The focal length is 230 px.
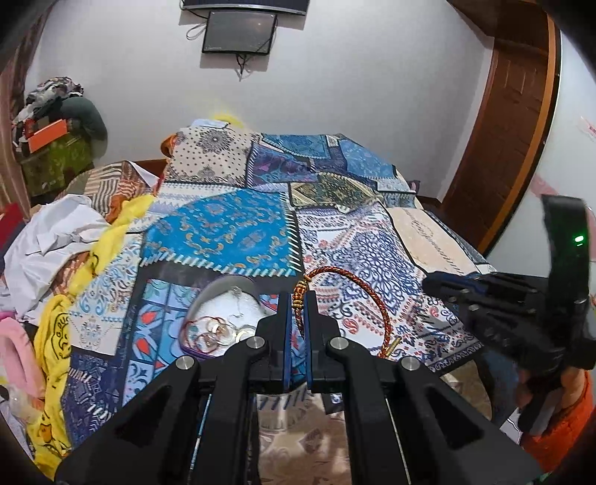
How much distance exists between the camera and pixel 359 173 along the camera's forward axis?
2.416ft

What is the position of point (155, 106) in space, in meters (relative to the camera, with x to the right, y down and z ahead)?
(-0.913, -0.855, 1.065)

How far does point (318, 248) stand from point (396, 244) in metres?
0.12

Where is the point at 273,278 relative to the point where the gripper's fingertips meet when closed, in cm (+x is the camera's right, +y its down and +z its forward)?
(-3.1, 1.2, 15.2)

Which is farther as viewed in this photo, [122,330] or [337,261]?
[337,261]

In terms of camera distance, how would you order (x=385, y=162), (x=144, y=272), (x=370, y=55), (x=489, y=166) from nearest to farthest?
(x=144, y=272)
(x=385, y=162)
(x=370, y=55)
(x=489, y=166)

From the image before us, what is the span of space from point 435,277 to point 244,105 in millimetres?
1459

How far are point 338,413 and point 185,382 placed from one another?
124mm

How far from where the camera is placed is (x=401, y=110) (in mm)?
1430

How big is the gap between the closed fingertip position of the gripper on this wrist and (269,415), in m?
0.11

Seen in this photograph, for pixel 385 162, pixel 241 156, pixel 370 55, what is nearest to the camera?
pixel 241 156

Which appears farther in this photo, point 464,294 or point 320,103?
point 320,103

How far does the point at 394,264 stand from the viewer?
27.2 centimetres

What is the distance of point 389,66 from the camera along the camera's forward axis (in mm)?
1181

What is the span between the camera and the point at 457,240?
15.67 inches

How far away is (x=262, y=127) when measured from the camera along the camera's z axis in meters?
1.36

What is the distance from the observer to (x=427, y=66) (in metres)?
1.18

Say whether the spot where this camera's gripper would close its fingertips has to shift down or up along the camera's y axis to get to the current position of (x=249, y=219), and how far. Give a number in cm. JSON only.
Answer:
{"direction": "up", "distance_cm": 6.8}

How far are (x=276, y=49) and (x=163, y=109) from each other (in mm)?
802

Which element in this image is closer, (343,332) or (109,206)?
(343,332)

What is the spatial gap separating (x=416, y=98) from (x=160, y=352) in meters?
2.01

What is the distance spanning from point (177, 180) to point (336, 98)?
1.27m

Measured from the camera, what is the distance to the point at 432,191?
204.9 centimetres

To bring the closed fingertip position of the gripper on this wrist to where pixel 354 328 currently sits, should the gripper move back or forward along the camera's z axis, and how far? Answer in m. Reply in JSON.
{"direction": "forward", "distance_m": 0.069}

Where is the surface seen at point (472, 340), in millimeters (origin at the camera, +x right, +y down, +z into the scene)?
(182, 104, 170)

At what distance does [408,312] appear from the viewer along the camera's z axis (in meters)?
0.22

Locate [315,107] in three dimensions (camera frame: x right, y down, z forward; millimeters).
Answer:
(112, -883, 1343)
